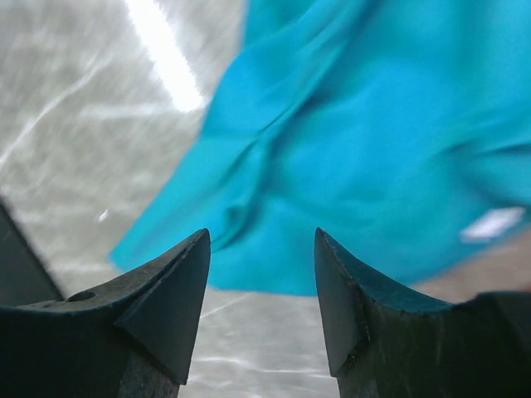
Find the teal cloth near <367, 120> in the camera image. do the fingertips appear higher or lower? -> The fingertips are lower in the camera image.
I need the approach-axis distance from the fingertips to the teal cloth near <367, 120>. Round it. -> Still 0.10 meters.
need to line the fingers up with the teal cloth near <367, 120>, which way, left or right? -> The answer is right.
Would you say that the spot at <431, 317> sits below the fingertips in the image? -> Yes.
